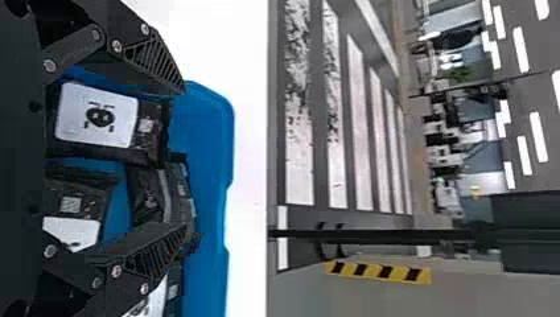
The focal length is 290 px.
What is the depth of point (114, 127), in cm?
29.9
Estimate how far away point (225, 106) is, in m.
0.403
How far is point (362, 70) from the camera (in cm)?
419.2
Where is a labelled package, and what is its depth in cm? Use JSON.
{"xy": [107, 126], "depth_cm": 29.4}
